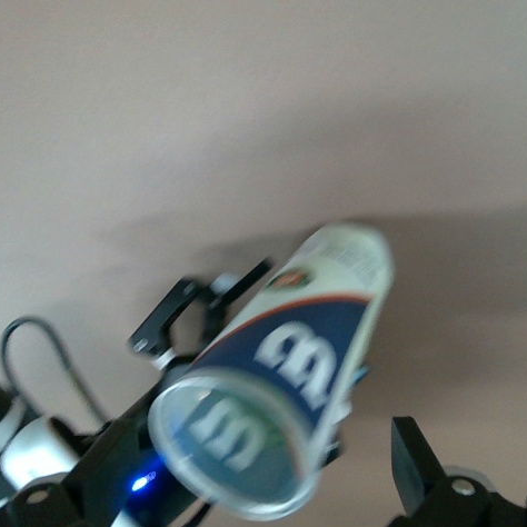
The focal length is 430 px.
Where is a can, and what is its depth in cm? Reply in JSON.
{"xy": [242, 427], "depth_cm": 19.4}
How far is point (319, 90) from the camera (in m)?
0.306
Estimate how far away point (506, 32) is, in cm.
25.5
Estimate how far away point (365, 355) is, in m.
0.388
